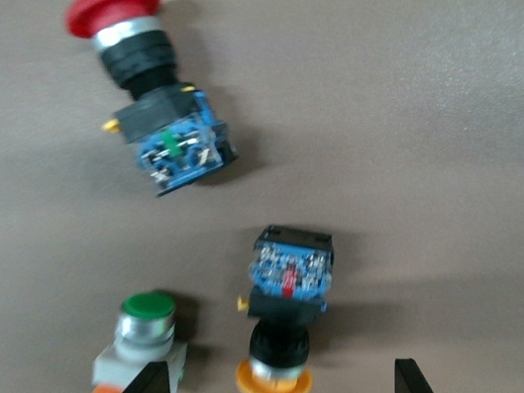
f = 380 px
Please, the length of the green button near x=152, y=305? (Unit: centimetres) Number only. 2.4
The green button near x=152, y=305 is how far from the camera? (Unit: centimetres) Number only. 19.3
